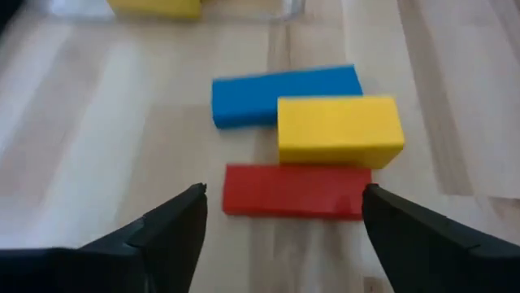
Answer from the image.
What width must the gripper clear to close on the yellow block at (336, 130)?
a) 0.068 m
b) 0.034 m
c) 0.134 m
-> b) 0.034 m
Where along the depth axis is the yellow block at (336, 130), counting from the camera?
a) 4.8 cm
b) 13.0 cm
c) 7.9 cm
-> b) 13.0 cm
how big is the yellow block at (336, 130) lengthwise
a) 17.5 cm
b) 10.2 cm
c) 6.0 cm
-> c) 6.0 cm
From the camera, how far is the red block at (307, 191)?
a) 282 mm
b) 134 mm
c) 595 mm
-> b) 134 mm
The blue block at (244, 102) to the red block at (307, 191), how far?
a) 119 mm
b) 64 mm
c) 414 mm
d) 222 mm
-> b) 64 mm
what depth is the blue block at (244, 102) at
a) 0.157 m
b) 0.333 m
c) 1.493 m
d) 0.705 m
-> a) 0.157 m
